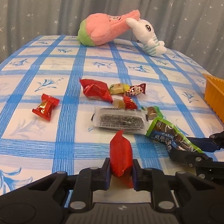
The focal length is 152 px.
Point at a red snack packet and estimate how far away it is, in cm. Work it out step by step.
Pixel: (120, 154)
Edges: (109, 159), (132, 159)
Size in pixels = 132 - 109 = 23 px
True size ~ 2.0 cm
Distance = focal length * true size / size in pixels = 152 * 2.0 / 23 = 13.2 cm
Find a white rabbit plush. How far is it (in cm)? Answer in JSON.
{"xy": [150, 38], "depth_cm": 47.0}
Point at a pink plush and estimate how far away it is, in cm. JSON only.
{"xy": [106, 28], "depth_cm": 42.2}
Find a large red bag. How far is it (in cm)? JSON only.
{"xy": [97, 89], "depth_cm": 25.2}
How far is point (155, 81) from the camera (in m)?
0.371
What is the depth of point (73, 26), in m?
0.604
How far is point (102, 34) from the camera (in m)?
0.415
